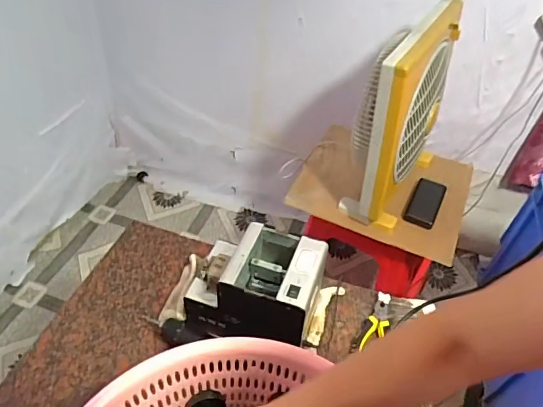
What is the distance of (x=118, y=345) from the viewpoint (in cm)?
66.7

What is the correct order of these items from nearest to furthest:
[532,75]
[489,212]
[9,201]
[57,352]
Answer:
[57,352] → [532,75] → [9,201] → [489,212]

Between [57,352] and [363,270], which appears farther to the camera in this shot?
[363,270]

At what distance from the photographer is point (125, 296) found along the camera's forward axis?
0.731 metres

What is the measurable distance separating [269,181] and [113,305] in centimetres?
106.7

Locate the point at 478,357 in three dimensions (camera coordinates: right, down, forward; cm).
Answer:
(16.7, 12.4, 35.8)

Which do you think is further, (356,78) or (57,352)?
(356,78)

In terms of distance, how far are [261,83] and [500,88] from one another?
27.27 inches

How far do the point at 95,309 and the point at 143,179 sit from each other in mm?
1188

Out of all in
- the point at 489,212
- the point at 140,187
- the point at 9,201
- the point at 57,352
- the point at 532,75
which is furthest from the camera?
the point at 140,187

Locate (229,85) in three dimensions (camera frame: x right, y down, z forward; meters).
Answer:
(-0.131, -0.367, 1.377)

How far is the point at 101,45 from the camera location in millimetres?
1234

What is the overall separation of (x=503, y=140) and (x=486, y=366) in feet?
3.623

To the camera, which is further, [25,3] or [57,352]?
[25,3]

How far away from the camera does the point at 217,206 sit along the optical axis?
1.778 metres

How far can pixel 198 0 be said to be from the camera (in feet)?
3.338

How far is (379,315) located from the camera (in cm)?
72.6

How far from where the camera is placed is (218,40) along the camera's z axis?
119.4cm

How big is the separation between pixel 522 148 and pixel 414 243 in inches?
20.76

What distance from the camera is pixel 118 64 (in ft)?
4.301

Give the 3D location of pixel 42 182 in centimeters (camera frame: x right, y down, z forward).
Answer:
(-76.8, -7.0, 149.3)

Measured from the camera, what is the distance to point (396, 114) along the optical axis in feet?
2.820

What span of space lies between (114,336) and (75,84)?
0.934 metres
